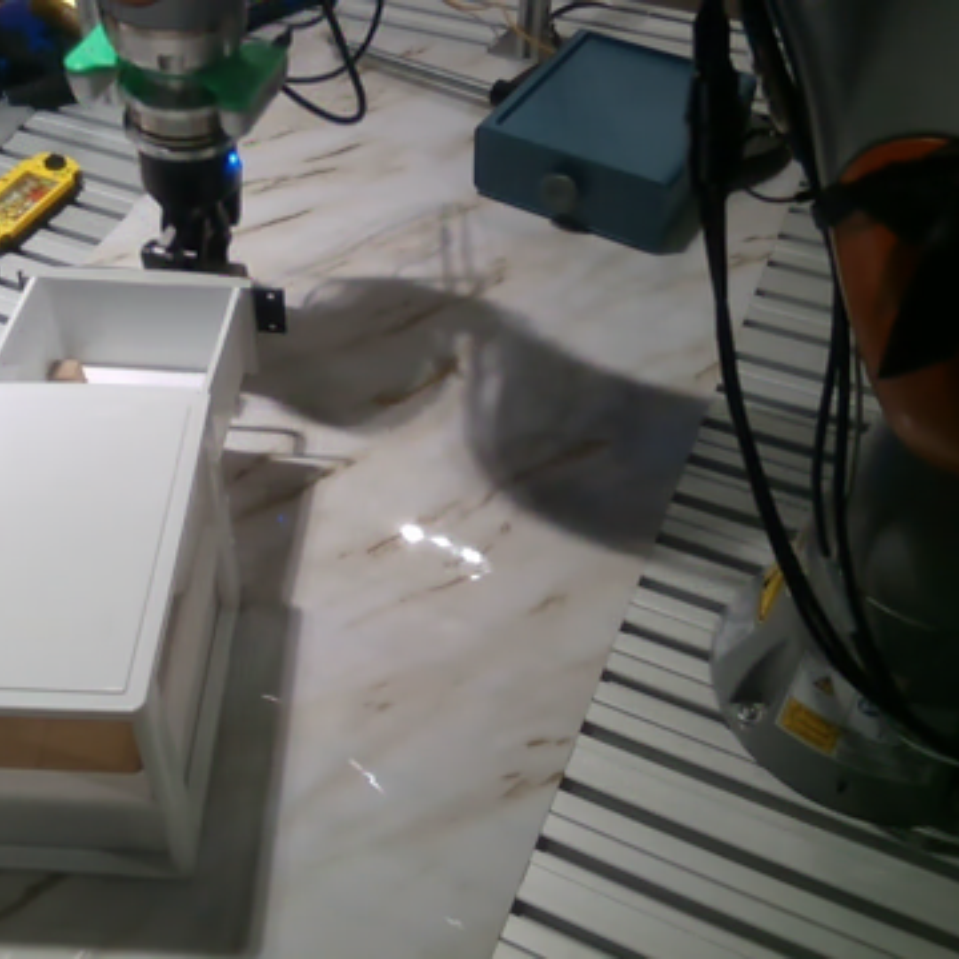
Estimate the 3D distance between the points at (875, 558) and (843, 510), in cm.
3.5
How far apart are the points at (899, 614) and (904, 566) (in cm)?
2.6
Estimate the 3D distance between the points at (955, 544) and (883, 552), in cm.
3.6
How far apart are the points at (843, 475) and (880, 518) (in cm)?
3.8
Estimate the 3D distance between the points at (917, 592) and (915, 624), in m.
0.02
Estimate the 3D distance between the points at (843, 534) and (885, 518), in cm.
2.5
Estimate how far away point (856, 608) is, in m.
0.68
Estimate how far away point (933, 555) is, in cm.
65.5
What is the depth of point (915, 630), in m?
0.66
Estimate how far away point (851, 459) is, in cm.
70.3
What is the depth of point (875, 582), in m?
0.67
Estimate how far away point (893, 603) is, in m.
0.66
